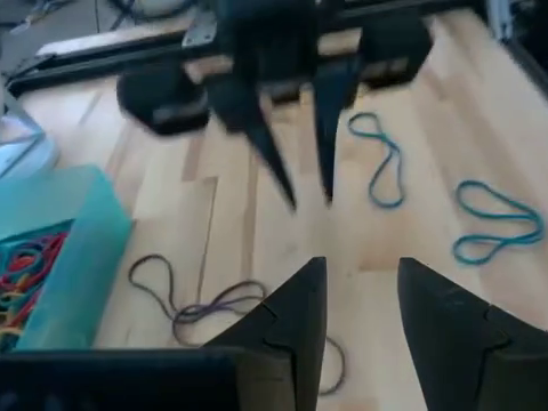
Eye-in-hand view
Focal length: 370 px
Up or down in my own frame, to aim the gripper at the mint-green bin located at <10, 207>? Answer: down
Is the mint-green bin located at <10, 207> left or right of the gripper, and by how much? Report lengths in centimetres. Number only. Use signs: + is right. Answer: -32.1
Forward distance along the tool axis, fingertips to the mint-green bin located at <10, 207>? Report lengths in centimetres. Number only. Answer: 23.7
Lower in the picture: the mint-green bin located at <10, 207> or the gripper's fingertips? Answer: the gripper's fingertips
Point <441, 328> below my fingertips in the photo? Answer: yes
